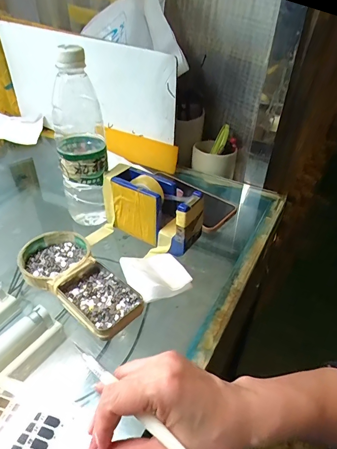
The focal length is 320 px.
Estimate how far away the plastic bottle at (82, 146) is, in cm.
42.0
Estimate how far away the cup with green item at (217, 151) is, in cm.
61.0
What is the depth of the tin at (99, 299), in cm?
35.8
